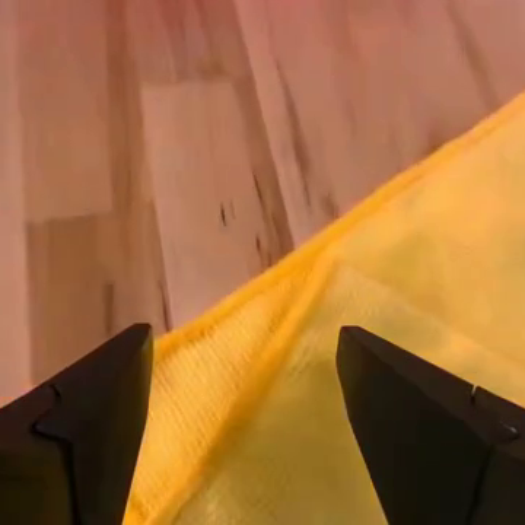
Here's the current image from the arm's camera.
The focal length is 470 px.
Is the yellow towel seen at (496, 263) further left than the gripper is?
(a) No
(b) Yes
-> a
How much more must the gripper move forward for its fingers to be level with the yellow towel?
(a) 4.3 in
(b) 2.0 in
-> b
